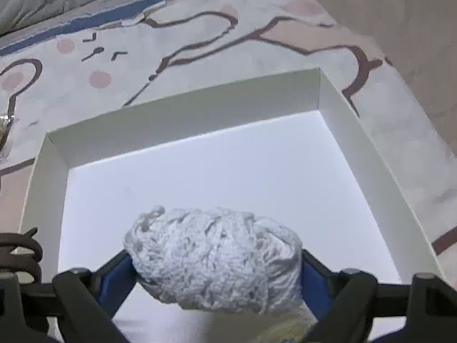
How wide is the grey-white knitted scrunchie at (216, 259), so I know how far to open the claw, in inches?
Maybe 1.5in.

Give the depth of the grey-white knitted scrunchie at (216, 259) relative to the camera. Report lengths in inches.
It's 4.5in away.

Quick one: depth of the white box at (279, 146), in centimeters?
The white box at (279, 146) sits about 30.0cm away.

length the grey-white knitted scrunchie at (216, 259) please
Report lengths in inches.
Around 2.4in, longest side.

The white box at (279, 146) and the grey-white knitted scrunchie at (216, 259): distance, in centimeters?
approx 20.2cm

